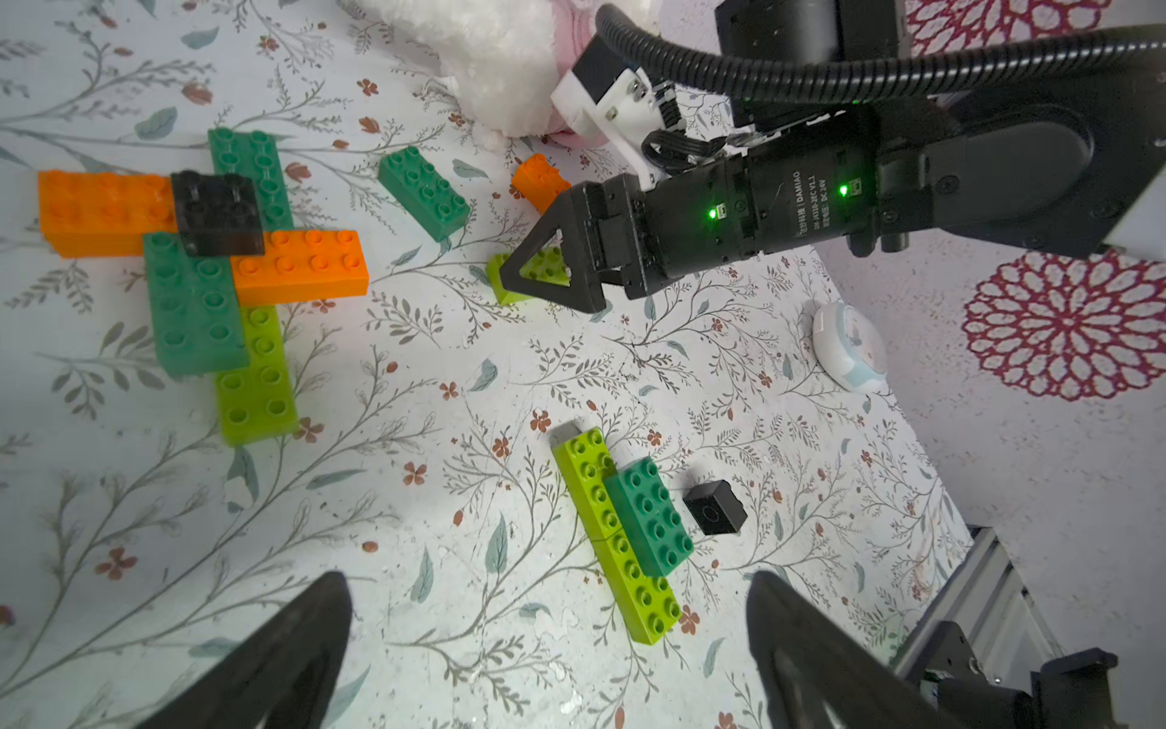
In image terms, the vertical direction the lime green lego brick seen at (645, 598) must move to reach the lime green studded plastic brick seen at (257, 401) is up.
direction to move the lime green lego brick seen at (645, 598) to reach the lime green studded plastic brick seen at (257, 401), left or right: left
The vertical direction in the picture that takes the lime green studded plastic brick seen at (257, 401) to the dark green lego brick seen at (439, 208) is up.
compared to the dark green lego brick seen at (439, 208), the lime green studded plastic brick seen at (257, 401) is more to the left in this shot.
